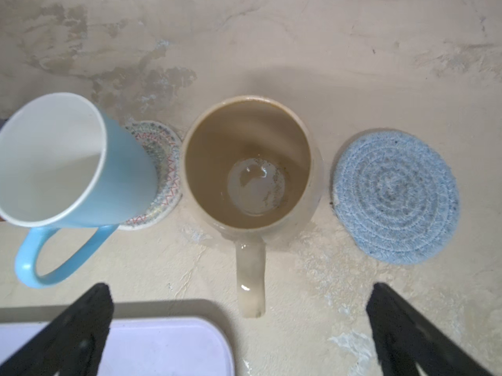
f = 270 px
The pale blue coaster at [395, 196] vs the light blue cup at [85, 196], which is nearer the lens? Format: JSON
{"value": "light blue cup"}
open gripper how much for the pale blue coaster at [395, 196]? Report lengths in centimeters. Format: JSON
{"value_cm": 10.4}
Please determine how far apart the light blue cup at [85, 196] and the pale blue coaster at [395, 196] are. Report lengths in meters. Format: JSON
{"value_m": 0.240}
